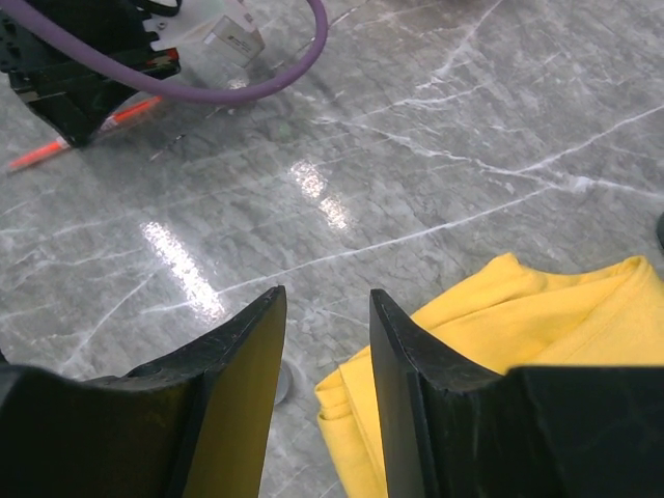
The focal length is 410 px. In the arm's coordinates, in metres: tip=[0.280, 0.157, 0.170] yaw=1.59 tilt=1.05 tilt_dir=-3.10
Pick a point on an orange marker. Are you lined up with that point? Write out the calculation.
Orange marker: pixel (45, 153)
Where the gripper would land if it went straight down: (342, 308)
Gap right in the image: about -0.248 m
Gap up in the image: about 0.127 m
Image right, in the arm's axes = (cos(yaw), sin(yaw)) = (cos(1.59), sin(1.59)) = (-0.019, 1.000)
Image up, in the arm's axes = (-sin(yaw), cos(yaw)) = (-1.000, -0.019)
Move = gap right * image right + gap up * image up = -0.248 * (-0.019, 1.000) + 0.127 * (-1.000, -0.019) = (-0.122, -0.250) m
New position = tip + move = (0.280, 0.157) + (-0.122, -0.250) = (0.158, -0.093) m
Distance to move = sqrt((-0.122)^2 + (-0.250)^2) = 0.278 m
Lined up (within 0.02 m)? 0.278 >= 0.02, so no
